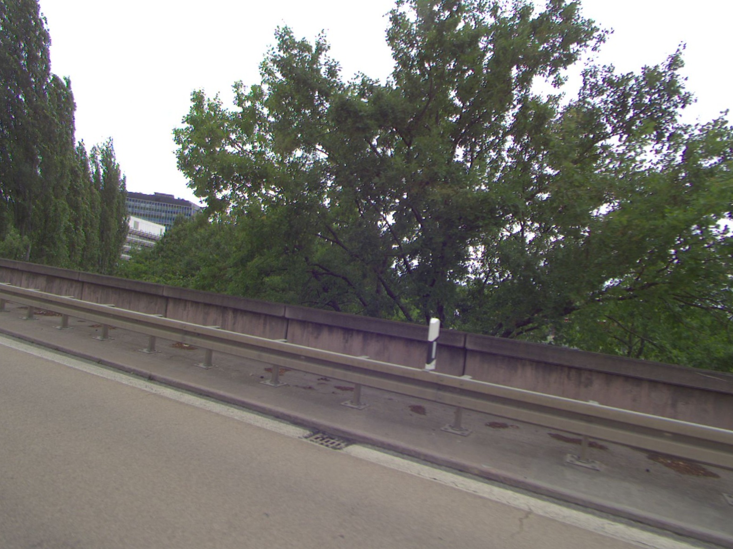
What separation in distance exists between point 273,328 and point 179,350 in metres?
1.82

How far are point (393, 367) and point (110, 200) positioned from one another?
5840 centimetres

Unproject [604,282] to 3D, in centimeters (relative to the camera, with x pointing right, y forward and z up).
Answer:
(320, 612, -10)

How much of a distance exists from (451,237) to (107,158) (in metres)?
58.9

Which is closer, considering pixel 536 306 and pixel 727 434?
pixel 727 434

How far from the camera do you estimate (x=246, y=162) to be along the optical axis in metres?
10.1

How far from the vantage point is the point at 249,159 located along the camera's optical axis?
9.86 meters

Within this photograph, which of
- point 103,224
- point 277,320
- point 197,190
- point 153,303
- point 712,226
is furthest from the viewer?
point 103,224

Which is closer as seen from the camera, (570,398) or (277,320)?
(570,398)

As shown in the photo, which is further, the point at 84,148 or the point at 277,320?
the point at 84,148

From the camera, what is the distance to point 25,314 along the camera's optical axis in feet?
33.7

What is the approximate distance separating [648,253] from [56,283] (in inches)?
485

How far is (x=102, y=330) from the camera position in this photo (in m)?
8.49

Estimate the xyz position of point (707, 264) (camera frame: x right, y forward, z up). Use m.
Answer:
(4.34, 5.80, 0.12)

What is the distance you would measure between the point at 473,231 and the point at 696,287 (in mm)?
2979

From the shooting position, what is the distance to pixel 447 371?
247 inches

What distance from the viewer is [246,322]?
314 inches

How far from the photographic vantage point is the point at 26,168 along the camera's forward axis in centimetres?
2325

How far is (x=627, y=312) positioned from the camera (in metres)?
13.7

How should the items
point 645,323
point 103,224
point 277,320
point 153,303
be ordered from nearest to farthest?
point 277,320
point 153,303
point 645,323
point 103,224

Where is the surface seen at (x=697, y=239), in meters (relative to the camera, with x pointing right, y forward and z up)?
(4.57, 6.30, 0.46)

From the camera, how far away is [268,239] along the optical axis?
8.91 metres

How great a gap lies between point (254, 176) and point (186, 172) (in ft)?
7.11
